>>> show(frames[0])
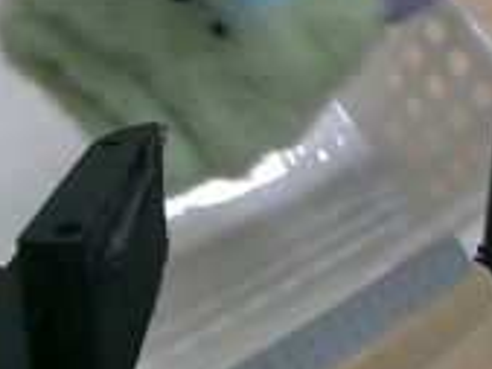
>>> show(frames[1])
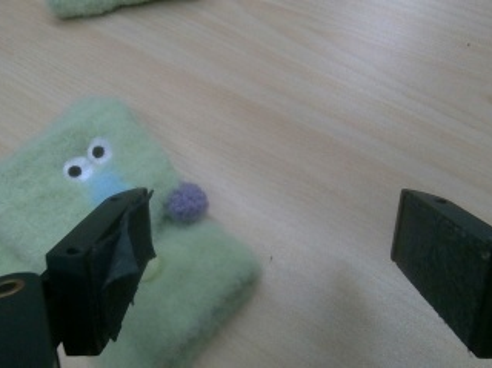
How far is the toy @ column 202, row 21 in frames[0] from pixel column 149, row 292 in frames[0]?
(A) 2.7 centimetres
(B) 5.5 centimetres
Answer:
B
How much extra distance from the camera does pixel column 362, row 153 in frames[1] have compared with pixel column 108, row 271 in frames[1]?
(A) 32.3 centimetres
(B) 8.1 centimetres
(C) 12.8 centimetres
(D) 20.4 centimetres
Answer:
B
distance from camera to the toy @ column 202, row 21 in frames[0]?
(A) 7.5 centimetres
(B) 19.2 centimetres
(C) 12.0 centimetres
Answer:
C
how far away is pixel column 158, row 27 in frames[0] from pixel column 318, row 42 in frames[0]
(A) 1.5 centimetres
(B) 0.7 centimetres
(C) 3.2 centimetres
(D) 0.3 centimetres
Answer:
C
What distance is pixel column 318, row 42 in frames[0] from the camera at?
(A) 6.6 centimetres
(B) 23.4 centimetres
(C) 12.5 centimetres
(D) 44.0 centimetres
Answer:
C
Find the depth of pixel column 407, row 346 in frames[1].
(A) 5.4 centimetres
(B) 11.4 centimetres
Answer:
B
